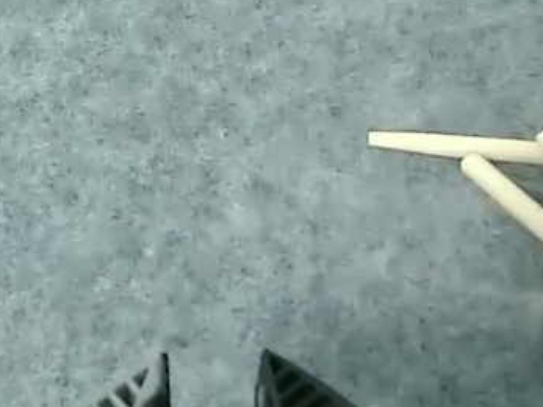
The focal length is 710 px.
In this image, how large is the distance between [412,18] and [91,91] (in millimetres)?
91

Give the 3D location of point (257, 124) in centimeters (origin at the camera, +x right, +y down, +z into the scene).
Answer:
(-0.4, -2.1, 19.2)

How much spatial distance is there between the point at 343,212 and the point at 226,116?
0.139 ft

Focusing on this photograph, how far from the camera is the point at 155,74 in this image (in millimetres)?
202

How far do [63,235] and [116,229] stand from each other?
1.5 cm

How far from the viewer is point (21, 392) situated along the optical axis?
17.7 centimetres

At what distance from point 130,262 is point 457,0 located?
11.1 centimetres

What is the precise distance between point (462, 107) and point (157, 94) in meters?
0.082

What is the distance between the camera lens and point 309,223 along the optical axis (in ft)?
0.590

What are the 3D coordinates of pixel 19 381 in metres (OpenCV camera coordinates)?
(-0.065, 0.046, 0.178)

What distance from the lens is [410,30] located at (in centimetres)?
19.6

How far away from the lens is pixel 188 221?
18.5cm

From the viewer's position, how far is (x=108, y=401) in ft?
0.364

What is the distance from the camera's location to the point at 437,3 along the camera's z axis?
19.8 cm

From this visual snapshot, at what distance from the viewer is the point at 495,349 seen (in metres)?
0.165

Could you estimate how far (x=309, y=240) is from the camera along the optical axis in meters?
0.178

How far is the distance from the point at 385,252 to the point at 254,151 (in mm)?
44

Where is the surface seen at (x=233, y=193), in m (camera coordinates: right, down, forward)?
(-0.010, -0.003, 0.186)
